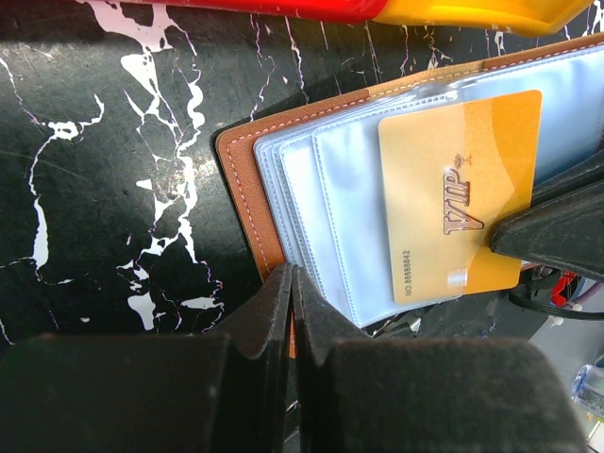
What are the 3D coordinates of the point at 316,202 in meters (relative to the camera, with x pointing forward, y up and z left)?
(0.135, 0.010, -0.008)

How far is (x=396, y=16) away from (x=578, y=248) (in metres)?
0.103

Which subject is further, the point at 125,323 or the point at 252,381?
the point at 125,323

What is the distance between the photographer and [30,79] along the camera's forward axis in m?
0.093

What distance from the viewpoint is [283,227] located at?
5.45 inches

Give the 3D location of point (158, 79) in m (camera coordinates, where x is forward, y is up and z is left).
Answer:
(0.110, 0.045, 0.041)

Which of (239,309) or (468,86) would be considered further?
(468,86)

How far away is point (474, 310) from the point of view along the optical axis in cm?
26.8

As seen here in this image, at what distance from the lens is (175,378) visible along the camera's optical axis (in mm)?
31

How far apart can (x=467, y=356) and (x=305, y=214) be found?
10.5 cm

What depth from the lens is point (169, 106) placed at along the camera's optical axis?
0.113 m

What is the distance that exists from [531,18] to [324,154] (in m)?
0.112

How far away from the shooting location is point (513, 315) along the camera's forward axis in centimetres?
30.6

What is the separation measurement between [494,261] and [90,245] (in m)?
0.151

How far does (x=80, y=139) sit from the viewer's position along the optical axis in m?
0.102

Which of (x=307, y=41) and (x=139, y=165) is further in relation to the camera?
(x=307, y=41)

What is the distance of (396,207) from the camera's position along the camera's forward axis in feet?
0.454
